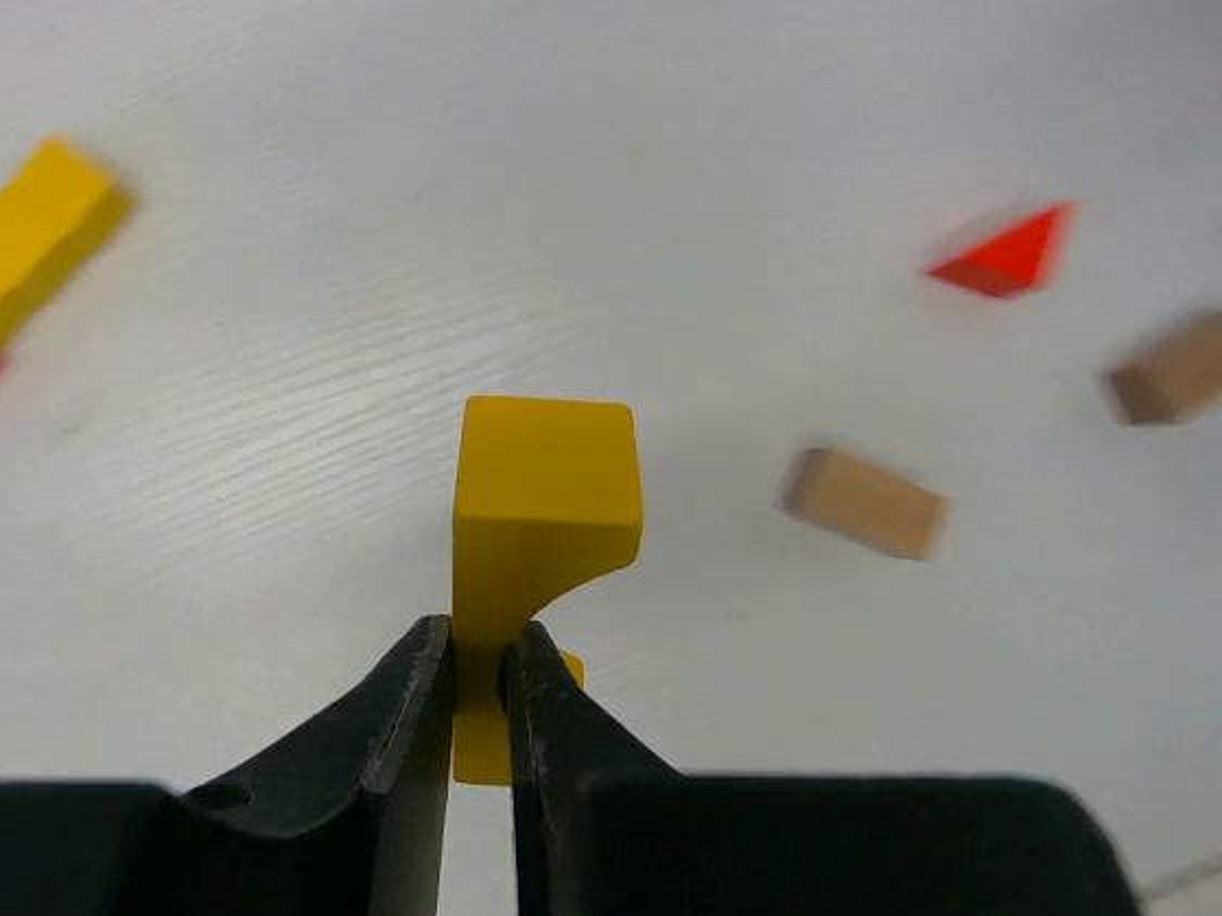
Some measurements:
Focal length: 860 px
As the image shows it, is the shorter tan block seen at x=844, y=492 left or right of the yellow block seen at x=49, y=219?
right
Is the 10 mm finger gap too small to fit the shorter tan block seen at x=844, y=492?
yes
To place the shorter tan block seen at x=844, y=492 at the yellow block seen at x=49, y=219, would a person move it down or up in the picture?
up
